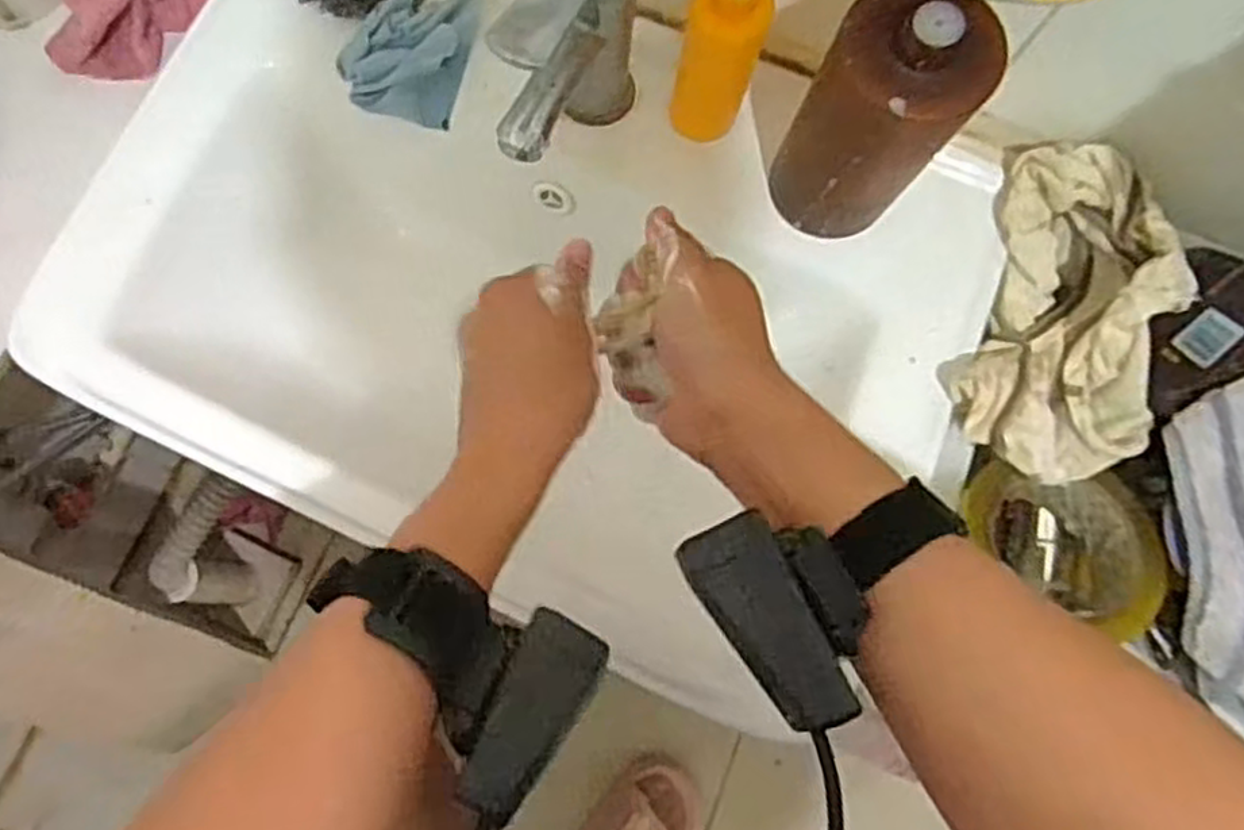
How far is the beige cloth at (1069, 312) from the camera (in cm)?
47.8
